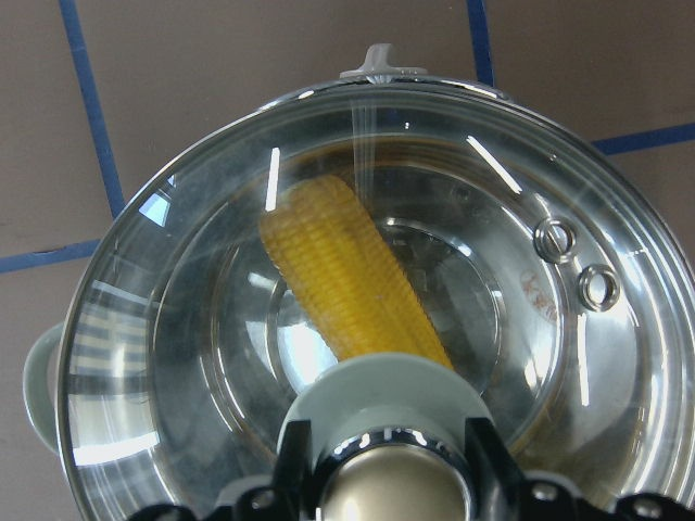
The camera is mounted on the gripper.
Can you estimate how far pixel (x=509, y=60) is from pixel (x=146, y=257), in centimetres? 23.2
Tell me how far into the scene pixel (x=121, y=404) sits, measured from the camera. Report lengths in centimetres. 20.4
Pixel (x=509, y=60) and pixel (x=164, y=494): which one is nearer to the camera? pixel (x=164, y=494)
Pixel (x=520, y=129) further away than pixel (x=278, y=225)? No.
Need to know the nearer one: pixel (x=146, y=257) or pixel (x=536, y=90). pixel (x=146, y=257)
